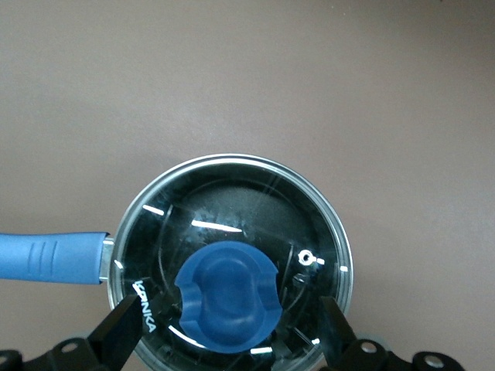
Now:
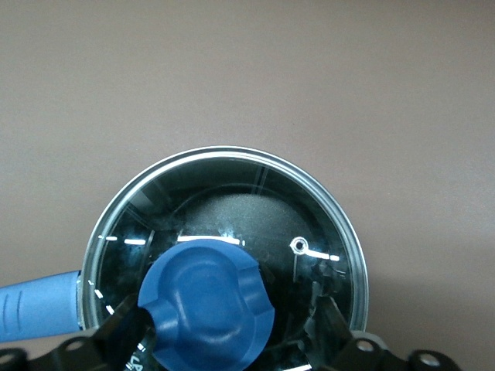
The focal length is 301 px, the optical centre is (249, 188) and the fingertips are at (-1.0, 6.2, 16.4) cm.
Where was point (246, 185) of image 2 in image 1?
[259, 184]
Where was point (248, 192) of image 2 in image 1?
[260, 189]
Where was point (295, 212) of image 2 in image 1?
[296, 217]
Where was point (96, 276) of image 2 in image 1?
[122, 241]
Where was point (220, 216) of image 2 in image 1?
[235, 209]
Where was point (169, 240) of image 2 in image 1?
[187, 221]
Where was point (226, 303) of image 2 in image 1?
[242, 295]
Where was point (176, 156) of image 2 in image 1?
[211, 157]
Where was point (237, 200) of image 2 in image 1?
[249, 195]
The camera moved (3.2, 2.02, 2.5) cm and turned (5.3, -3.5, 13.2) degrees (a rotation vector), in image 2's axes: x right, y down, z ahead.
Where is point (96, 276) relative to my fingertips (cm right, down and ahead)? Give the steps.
In image 1: (122, 241)
Lens distortion: small
Without the rotation = (122, 241) rotated by (-5.3, 3.5, -13.2) degrees = (159, 294)
Parallax in x = 159 - 96 = 63 px
Pixels from centre = 159 - 249 = -90 px
Depth = (focal length × move right - pixels from centre × move ahead) / parallax = (301 × 3.2 - (-90) × 2.5) / 63 = (963.2 - (-225)) / 63 = 1188.2 / 63 = 18.9 cm
Right of the camera ≈ -9.8 cm
Down from the camera ≈ 5.6 cm
From the fingertips = (right, down, depth) - fingertips = (-9.8, 5.6, 18.9) - (-1.0, 6.2, 16.4) = (-8.8, -0.6, 2.5) cm
Would the fingertips close on that exact spot? no
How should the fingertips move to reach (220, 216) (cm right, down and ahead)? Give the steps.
In image 1: (235, 209)
Lens distortion: small
Without the rotation = (235, 209) rotated by (-5.3, 3.5, -13.2) degrees = (262, 238)
Parallax in x = 262 - 220 = 42 px
Pixels from centre = 262 - 249 = 13 px
Depth = (focal length × move right - pixels from centre × move ahead) / parallax = (301 × 3.2 - 13 × 2.5) / 42 = (963.2 - 32.5) / 42 = 930.7 / 42 = 22.2 cm
Right of the camera = (x - centre x) × depth / focal length = (220 - 249) × 22.2 / 301 = -2.1 cm
Down from the camera = (y - centre y) × depth / focal length = (216 - 188) × 22.2 / 301 = 2.1 cm
From the fingertips = (right, down, depth) - fingertips = (-2.1, 2.1, 22.2) - (-1.0, 6.2, 16.4) = (-1.1, -4.1, 5.8) cm
Would the fingertips close on that exact spot? no
